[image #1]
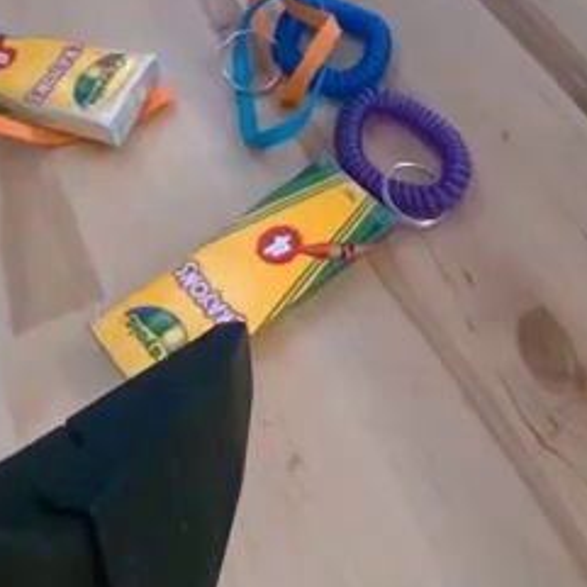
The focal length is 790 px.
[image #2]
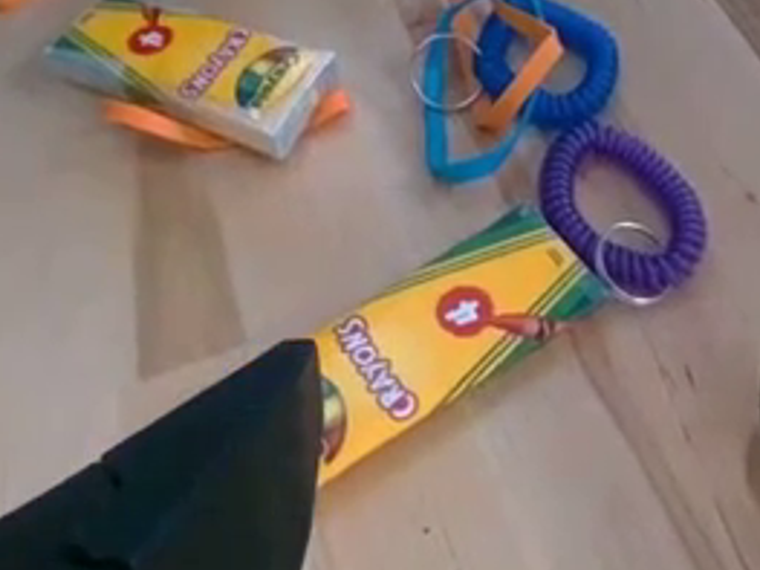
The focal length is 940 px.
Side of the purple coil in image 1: right.
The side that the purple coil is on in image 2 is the right.
